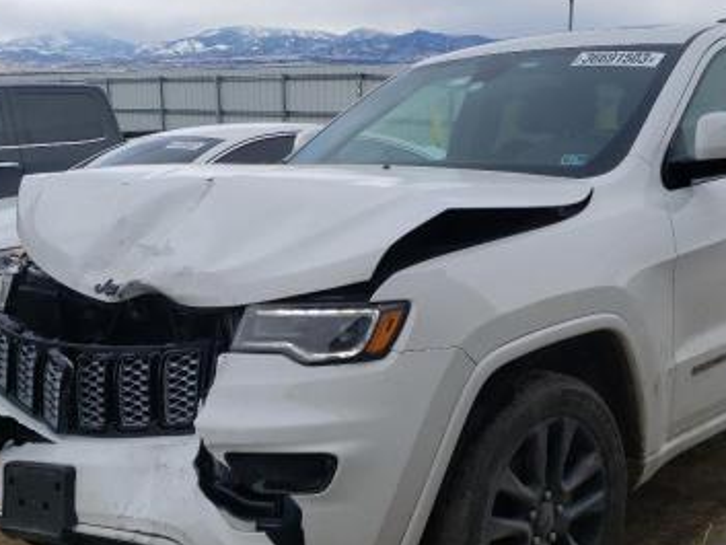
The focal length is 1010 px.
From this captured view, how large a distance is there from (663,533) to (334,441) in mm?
2015

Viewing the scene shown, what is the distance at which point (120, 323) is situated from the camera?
9.49ft

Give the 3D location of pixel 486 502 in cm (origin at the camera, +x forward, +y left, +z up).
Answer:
(259, -32, -60)

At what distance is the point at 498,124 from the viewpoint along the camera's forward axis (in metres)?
3.68

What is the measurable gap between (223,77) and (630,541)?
21.4 m

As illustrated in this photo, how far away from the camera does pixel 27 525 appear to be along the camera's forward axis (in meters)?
2.71

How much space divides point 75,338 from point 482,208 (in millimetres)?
1260

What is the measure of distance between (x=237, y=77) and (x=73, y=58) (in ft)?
132

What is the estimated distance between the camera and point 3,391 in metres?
3.06

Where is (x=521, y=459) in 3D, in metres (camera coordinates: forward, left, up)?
(2.78, -0.44, -0.52)

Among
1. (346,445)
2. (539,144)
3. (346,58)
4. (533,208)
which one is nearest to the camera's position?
(346,445)

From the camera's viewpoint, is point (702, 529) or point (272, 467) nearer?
point (272, 467)

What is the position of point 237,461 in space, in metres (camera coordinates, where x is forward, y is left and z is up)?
(2.37, 0.29, -0.44)

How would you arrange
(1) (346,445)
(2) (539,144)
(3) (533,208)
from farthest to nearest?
(2) (539,144), (3) (533,208), (1) (346,445)

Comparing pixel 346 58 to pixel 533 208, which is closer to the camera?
pixel 533 208

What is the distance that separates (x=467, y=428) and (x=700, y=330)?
44.1 inches

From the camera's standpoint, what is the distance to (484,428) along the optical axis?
8.60 feet

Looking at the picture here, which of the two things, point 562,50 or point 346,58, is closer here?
point 562,50

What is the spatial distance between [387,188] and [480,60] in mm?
1598

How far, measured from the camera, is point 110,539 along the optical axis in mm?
2528

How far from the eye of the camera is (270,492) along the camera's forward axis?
238 cm

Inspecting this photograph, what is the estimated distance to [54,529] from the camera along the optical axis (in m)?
2.63

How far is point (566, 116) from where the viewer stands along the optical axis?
3.52 metres
